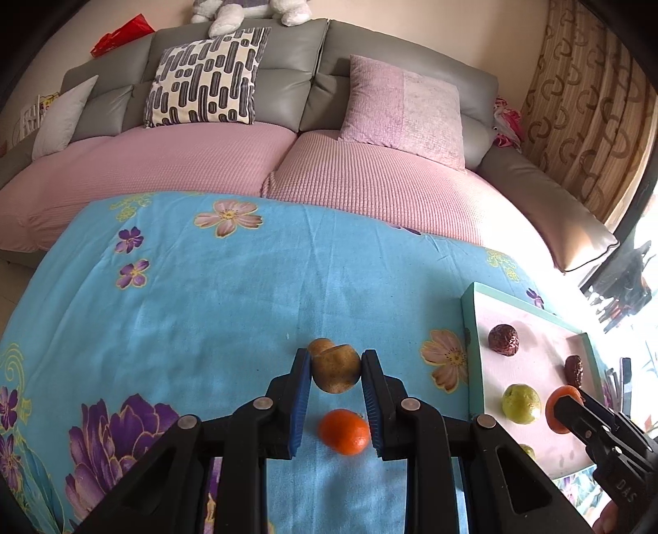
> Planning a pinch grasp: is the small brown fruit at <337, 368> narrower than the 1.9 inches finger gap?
yep
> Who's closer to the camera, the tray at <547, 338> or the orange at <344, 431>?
the orange
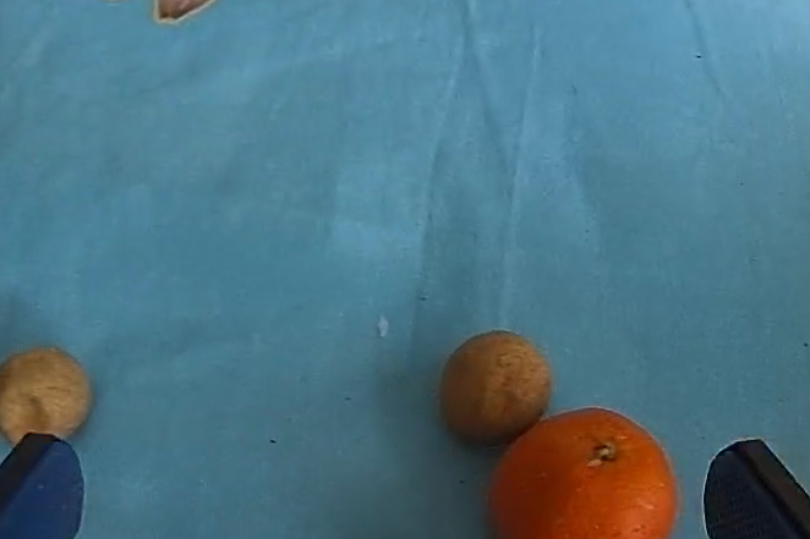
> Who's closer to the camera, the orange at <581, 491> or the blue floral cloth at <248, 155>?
the orange
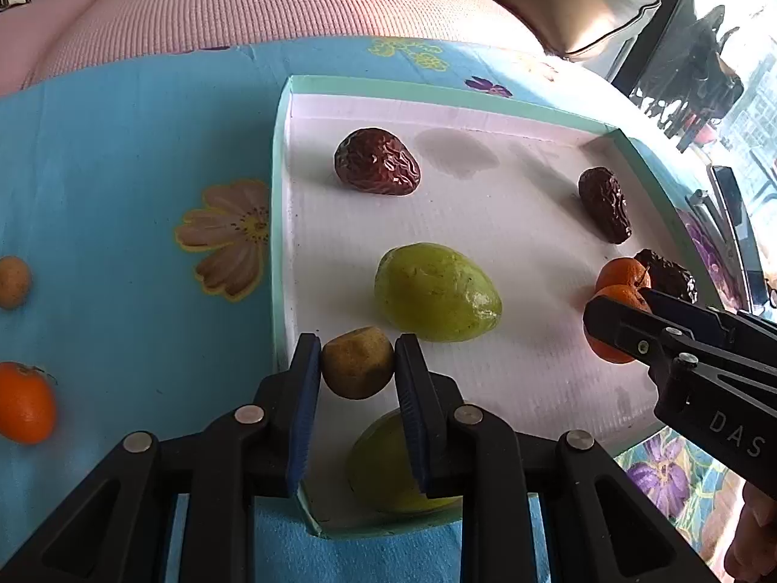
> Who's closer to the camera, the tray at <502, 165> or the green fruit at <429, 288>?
the green fruit
